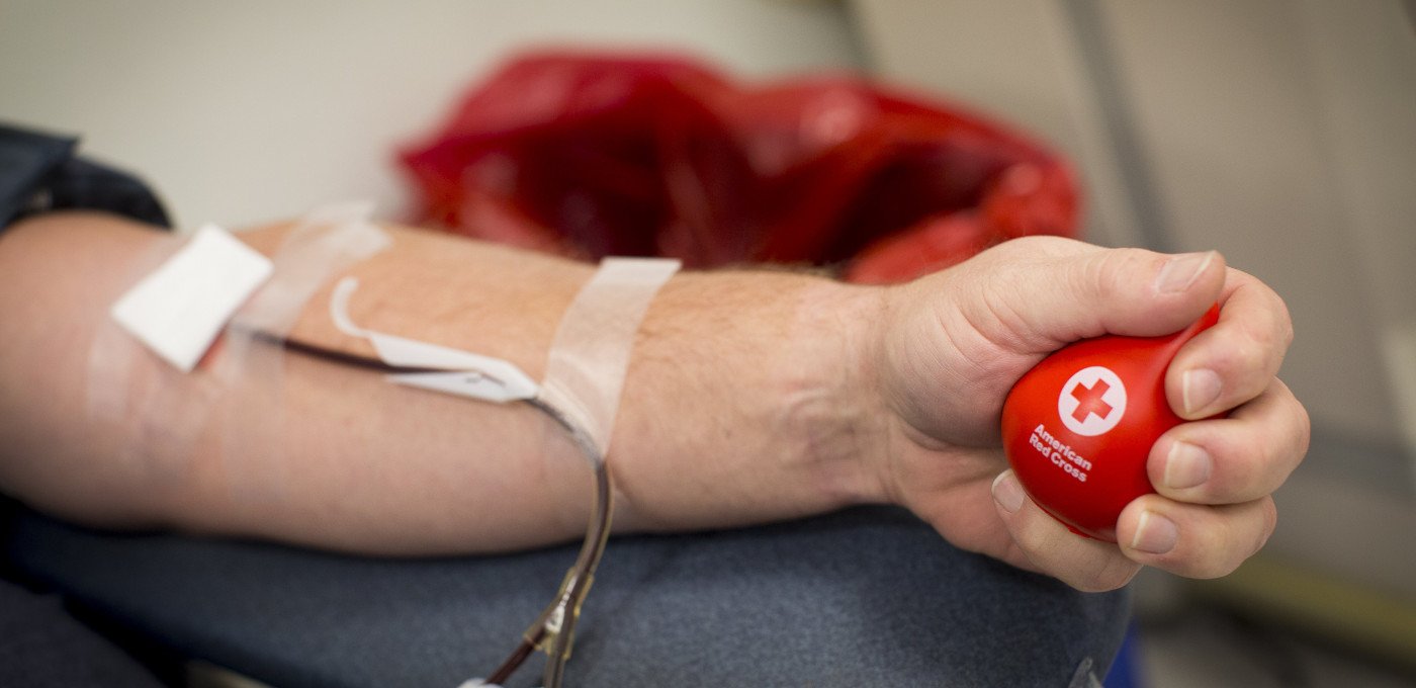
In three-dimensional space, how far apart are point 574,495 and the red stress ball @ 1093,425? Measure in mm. Close to 190 mm.
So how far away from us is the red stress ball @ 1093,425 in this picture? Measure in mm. It's roughly 290 mm from the lens.
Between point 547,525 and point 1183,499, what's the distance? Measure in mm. Looks like 225 mm.
